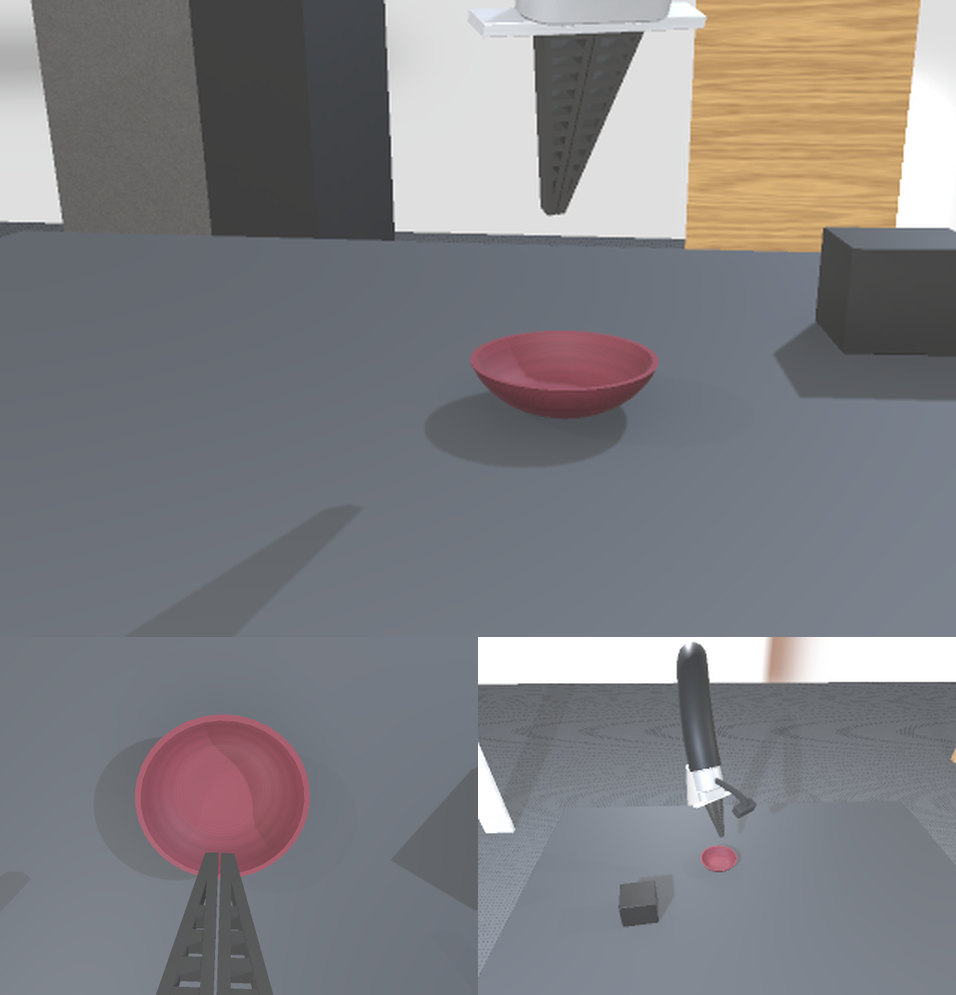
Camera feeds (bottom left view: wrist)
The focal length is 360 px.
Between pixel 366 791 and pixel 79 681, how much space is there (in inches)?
6.94

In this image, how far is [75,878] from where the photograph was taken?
23.3 cm

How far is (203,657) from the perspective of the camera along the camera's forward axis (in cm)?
18.7

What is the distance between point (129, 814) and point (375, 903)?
17.9 centimetres

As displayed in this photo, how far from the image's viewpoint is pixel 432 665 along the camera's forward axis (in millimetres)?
196

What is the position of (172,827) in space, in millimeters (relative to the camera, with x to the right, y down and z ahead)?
(-40, 7, 211)

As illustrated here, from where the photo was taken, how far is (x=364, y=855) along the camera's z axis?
0.24m

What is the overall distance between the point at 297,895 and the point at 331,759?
0.10m

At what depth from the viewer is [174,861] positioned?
0.672 feet

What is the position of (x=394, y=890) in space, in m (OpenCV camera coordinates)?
(0.107, 0.051, 0.251)

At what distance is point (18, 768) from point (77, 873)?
7.6cm

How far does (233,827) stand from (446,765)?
5.17 inches

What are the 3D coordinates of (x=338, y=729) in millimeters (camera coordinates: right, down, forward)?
(56, -49, 206)

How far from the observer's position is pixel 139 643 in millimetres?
182

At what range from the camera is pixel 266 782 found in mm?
210

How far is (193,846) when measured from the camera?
215 millimetres

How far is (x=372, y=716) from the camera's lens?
204mm
